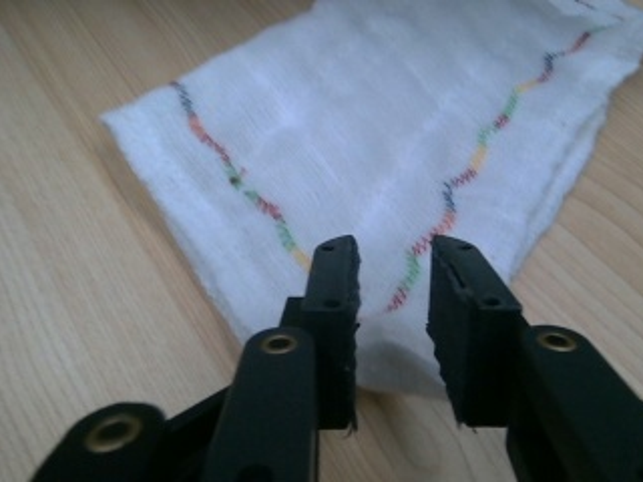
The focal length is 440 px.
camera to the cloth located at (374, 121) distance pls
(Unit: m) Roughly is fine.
0.18

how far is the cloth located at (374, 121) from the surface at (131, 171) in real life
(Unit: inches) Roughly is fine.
4

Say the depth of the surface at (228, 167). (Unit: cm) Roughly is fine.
17

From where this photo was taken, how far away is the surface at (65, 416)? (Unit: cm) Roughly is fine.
12

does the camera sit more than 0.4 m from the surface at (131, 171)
no

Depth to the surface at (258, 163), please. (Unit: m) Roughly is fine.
0.17

